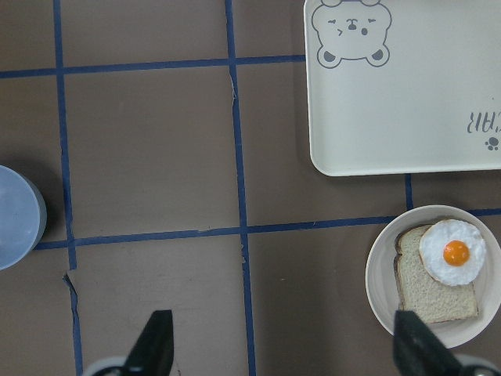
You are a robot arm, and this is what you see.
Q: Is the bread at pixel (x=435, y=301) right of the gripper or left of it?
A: Right
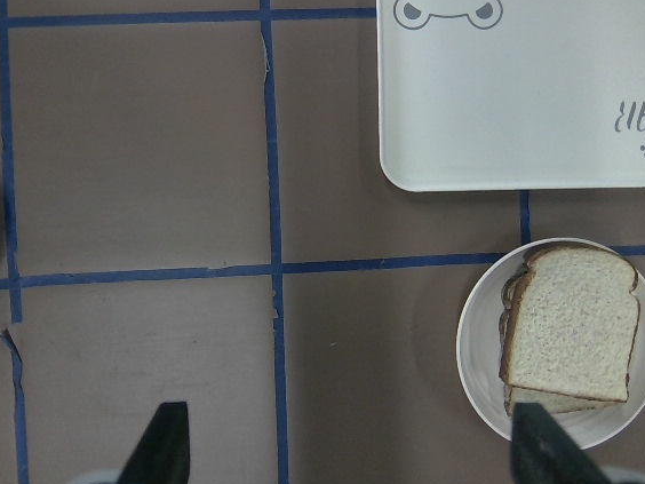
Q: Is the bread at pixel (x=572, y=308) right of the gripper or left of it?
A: Right
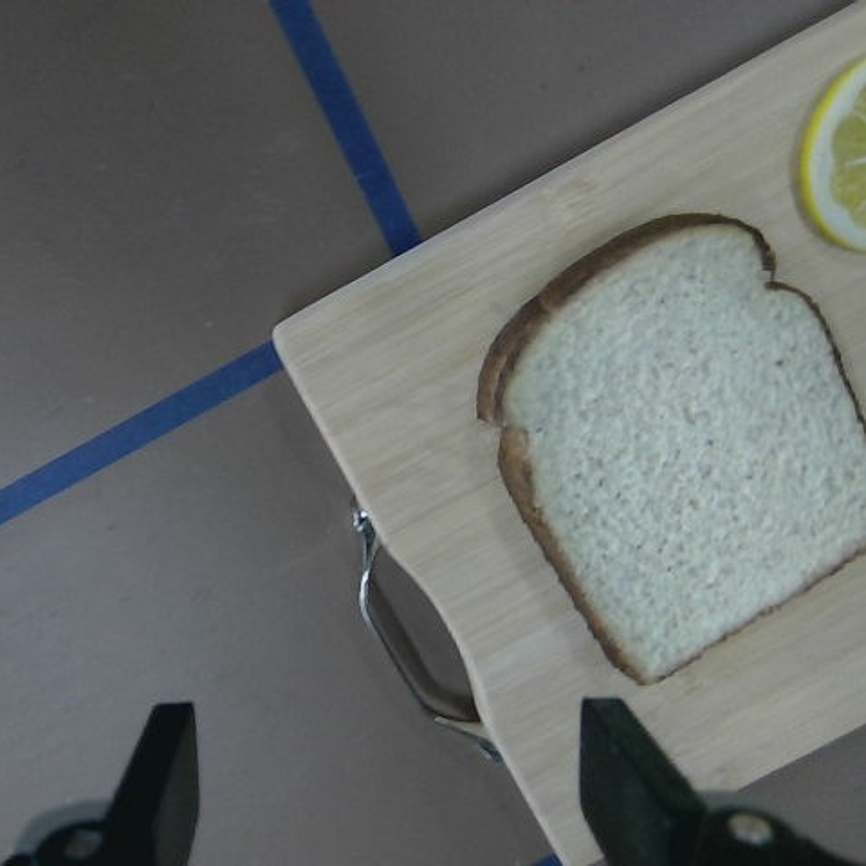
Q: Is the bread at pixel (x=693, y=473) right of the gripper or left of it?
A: Right
